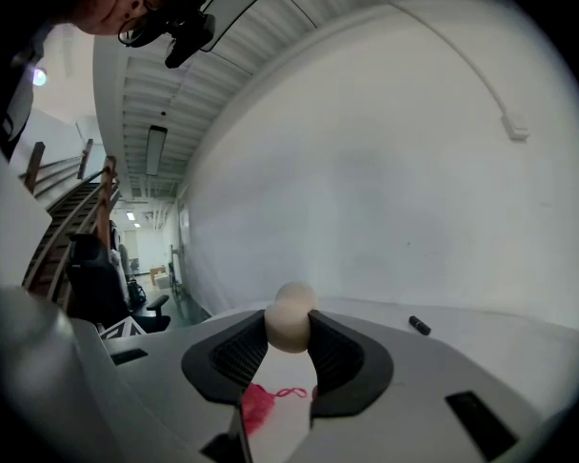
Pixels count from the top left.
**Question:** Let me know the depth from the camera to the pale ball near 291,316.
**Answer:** 92 mm.

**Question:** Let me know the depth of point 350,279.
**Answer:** 515 mm.

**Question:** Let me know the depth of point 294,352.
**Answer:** 87 mm.

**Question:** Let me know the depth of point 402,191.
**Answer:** 393 mm.

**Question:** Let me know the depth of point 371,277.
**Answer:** 463 mm.

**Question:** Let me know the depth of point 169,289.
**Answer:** 3195 mm.

